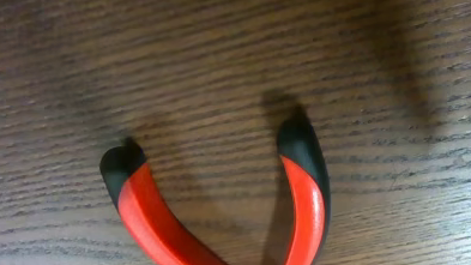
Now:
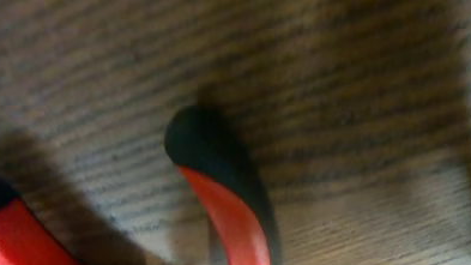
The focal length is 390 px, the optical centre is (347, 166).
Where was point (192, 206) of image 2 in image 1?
[268, 186]
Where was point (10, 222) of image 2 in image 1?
[142, 177]
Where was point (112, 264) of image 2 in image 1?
[195, 220]
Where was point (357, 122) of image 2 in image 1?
[397, 145]
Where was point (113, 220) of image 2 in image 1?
[208, 187]
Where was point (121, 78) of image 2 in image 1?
[247, 91]
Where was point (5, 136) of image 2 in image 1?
[153, 116]
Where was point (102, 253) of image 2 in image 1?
[191, 211]
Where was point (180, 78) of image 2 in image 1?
[287, 98]
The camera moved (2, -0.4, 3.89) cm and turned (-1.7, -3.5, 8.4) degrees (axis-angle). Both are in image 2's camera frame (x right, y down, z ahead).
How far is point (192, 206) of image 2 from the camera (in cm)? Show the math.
Match in image 1: (268, 186)
Lens distortion: small
Without the rotation = (268, 186) rotated by (1.7, 3.5, -8.4) degrees = (295, 184)
Parallax in x = 295 − 192 = 103 px
Pixels from centre = 295 − 347 = -52 px
Depth = (focal length × move right − pixels from centre × move ahead) ÷ parallax = (390 × 2 − (-52) × 3.89) ÷ 103 = (780 − (-202.28)) ÷ 103 = 982.28 ÷ 103 = 9.5 cm
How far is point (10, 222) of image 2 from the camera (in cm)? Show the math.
Match in image 1: (142, 177)
Lens distortion: too large to triangulate
Estimated depth ≈ 8.7 cm
